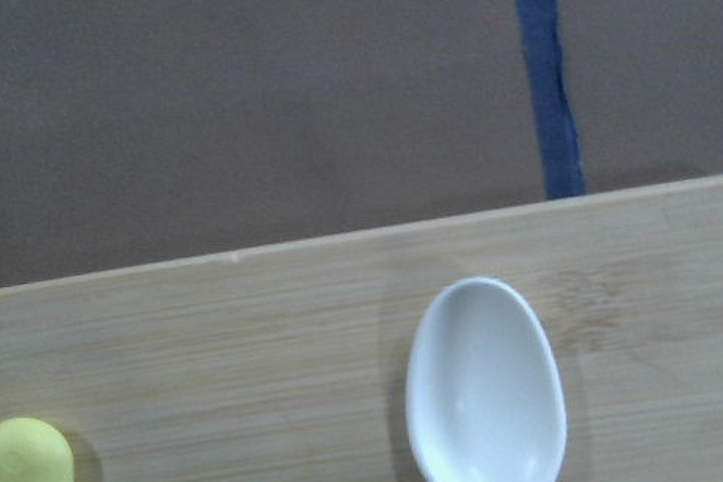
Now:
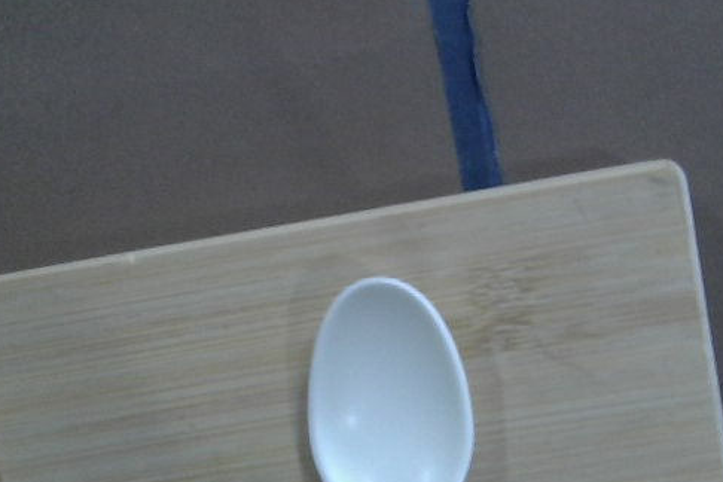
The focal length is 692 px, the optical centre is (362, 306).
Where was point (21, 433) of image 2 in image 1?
[123, 421]
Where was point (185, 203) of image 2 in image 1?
[277, 203]
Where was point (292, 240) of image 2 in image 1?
[388, 241]
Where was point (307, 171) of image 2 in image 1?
[396, 176]
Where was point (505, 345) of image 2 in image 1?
[591, 347]
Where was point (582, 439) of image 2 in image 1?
[663, 439]
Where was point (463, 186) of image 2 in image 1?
[547, 195]
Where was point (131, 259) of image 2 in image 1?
[234, 256]
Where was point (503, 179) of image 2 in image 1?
[586, 188]
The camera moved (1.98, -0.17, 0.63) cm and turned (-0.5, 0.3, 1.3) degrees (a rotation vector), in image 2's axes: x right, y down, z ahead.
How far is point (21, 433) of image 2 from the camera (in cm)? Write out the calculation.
Match in image 1: (123, 421)
Lens distortion: small
With the camera's turn undone = (123, 421) rotated by (0.5, -0.3, -1.3) degrees = (122, 420)
Disparity in x = 122 − 21 = 101 px
Pixels from centre = 122 − 362 = -240 px
Depth = (focal length × move right − pixels from centre × move ahead) / disparity = (692 × 1.98 − (-240) × 0.63) / 101 = (1370.16 − (-151.2)) / 101 = 1521.36 / 101 = 15.1 cm
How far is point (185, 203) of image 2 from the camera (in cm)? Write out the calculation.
Match in image 1: (277, 203)
Lens distortion: small
With the camera's turn undone = (277, 203) rotated by (0.5, -0.3, -1.3) degrees = (271, 199)
Disparity in x = 271 − 185 = 86 px
Pixels from centre = 271 − 362 = -91 px
Depth = (focal length × move right − pixels from centre × move ahead) / disparity = (692 × 1.98 − (-91) × 0.63) / 86 = (1370.16 − (-57.33)) / 86 = 1427.49 / 86 = 16.6 cm
